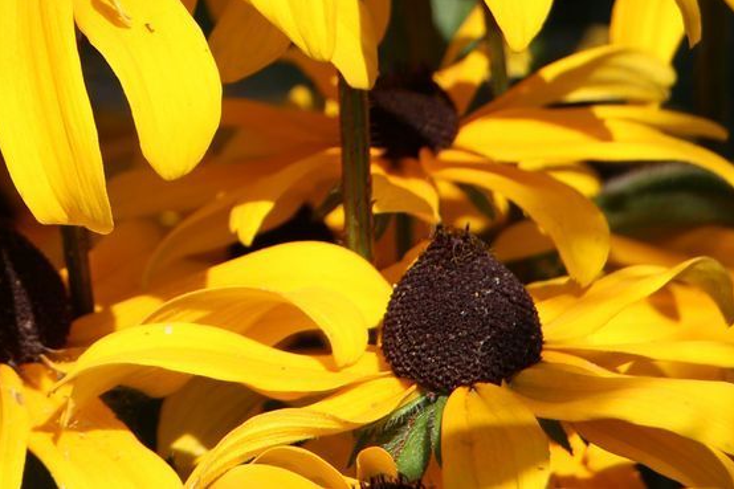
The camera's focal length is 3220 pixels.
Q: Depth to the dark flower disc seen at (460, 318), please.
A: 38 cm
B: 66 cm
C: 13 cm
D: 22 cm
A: A: 38 cm
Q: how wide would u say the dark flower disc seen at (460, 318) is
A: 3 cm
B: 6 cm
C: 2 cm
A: C: 2 cm
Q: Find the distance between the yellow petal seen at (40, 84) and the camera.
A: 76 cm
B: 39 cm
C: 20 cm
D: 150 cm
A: B: 39 cm
